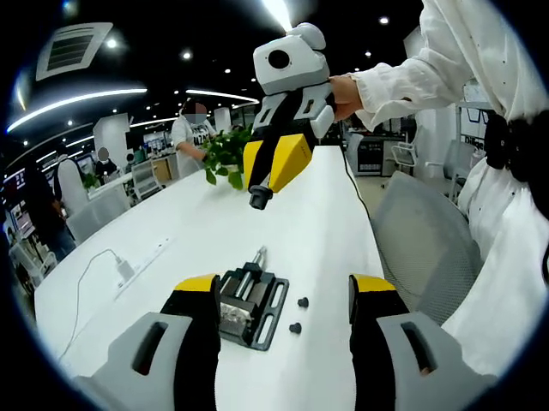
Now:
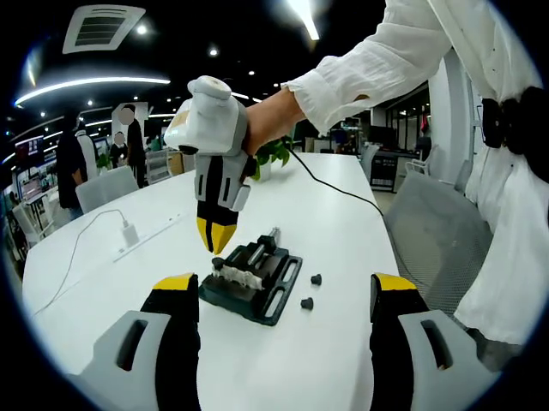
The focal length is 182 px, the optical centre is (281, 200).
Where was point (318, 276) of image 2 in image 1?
[305, 299]
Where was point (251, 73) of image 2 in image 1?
[227, 71]
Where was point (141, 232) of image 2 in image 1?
[135, 264]
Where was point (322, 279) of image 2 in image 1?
[309, 301]
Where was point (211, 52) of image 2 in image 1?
[184, 56]
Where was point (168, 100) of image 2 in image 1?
[147, 108]
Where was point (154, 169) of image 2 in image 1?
[141, 182]
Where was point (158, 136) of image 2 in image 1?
[141, 146]
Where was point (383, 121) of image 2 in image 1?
hidden
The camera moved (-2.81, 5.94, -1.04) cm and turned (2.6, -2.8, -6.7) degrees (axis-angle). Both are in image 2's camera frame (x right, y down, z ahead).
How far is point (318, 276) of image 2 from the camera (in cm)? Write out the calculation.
In image 1: (305, 299)
Lens distortion: too large to triangulate
Depth by eye ≈ 27.0 cm
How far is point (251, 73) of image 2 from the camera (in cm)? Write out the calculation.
In image 1: (227, 71)
Lens distortion: too large to triangulate
Depth by eye ≈ 395.4 cm
